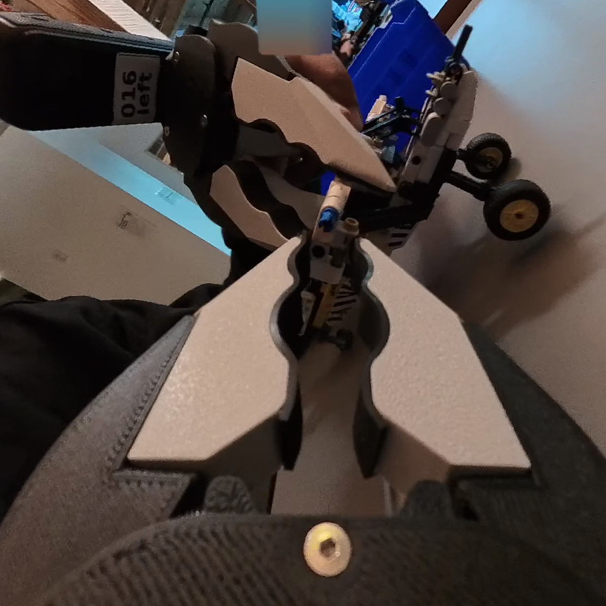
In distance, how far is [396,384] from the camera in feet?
0.255

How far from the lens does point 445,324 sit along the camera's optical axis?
0.296 feet

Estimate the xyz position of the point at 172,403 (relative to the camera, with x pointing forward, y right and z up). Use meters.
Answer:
(0.076, -0.023, -0.018)

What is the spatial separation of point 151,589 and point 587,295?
0.590 ft

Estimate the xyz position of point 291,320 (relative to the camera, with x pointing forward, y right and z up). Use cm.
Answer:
(10.5, -0.2, -0.4)

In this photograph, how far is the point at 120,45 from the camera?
7.56 inches

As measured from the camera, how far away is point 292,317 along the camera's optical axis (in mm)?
105

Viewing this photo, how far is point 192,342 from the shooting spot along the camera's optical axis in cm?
8.9

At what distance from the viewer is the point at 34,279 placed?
471.6 cm

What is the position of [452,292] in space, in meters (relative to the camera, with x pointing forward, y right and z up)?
(0.245, 0.095, 0.007)

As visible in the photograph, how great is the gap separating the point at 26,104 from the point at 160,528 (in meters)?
0.194

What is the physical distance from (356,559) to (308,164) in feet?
0.734

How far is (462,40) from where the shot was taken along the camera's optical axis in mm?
205

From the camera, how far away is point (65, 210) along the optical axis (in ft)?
14.019

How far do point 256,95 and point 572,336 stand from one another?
172mm

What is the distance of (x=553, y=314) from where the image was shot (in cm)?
17.0
